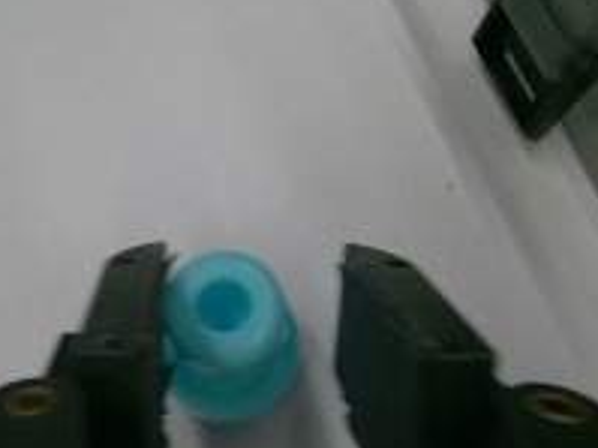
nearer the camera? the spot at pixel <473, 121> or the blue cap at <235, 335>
blue cap at <235, 335>
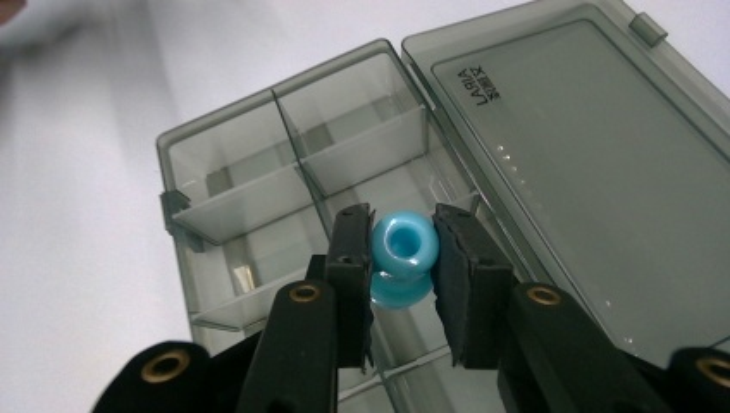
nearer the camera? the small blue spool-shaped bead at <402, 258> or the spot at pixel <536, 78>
small blue spool-shaped bead at <402, 258>
